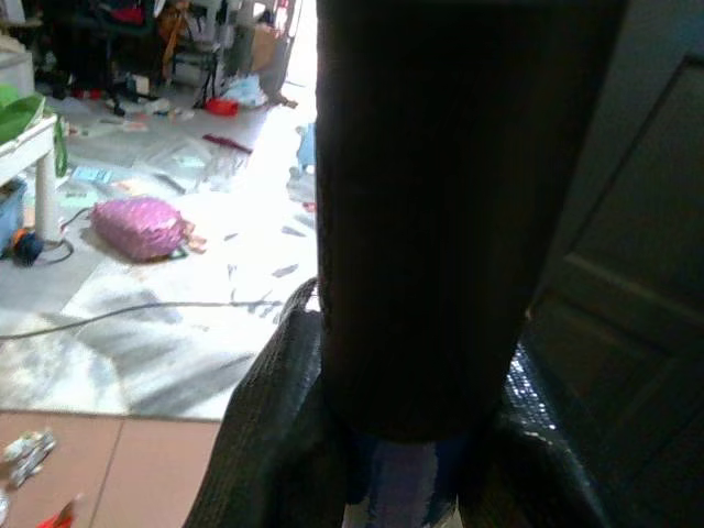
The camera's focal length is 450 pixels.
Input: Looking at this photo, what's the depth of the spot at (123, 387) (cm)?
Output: The depth is 100.1cm.
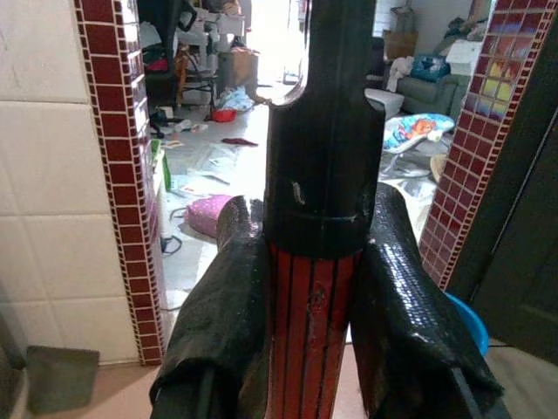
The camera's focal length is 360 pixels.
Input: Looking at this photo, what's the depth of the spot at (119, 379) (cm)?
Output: The depth is 92.0cm.
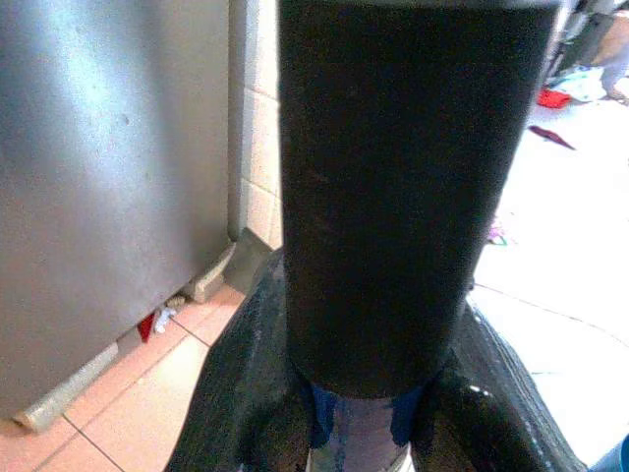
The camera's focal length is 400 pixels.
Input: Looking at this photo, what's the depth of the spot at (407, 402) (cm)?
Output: The depth is 6.4cm.
